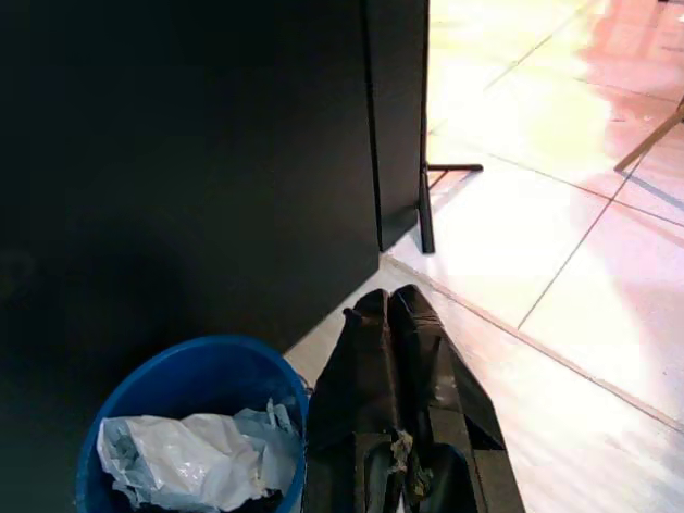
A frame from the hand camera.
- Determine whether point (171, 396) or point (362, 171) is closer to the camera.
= point (171, 396)
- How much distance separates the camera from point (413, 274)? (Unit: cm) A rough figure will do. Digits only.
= 97
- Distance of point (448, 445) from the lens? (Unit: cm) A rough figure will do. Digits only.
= 6
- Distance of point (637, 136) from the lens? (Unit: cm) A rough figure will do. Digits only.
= 120
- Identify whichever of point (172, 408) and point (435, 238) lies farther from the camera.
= point (435, 238)
